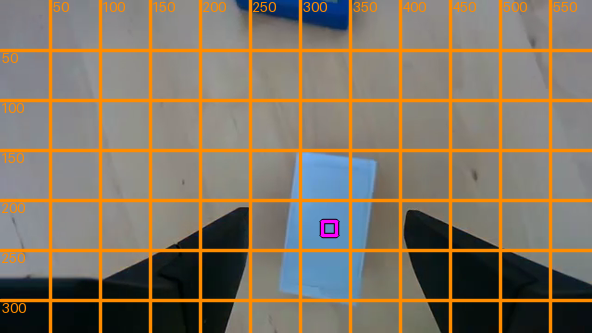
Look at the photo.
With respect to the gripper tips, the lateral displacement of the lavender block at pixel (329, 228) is 3 millimeters to the right.
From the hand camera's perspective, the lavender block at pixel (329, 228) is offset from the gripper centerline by 13 millimeters down.
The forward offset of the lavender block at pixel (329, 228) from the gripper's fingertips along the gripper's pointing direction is 17 millimeters.
